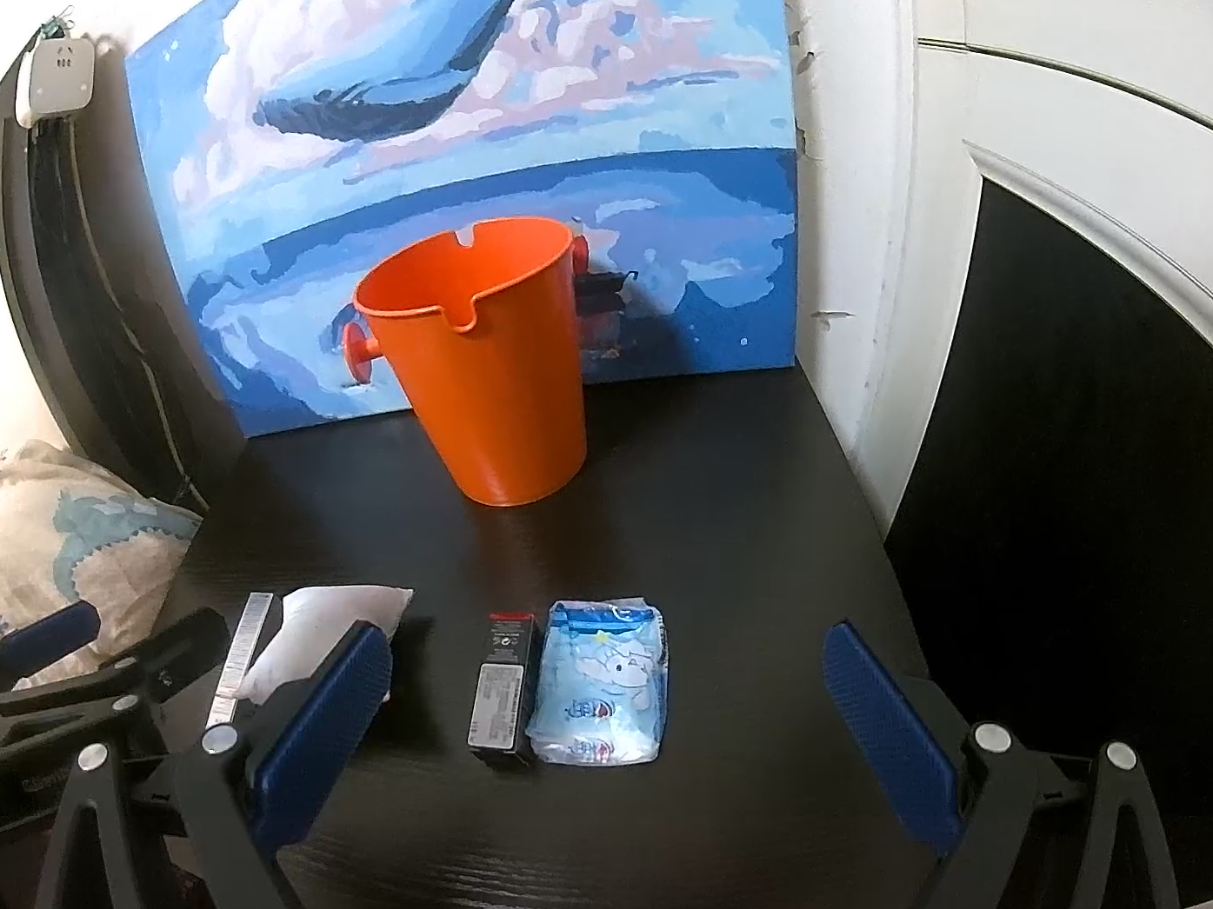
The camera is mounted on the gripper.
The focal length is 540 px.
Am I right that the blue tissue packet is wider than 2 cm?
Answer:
yes
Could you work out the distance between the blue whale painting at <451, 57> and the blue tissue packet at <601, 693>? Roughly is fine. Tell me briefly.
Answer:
Just about 37 cm.
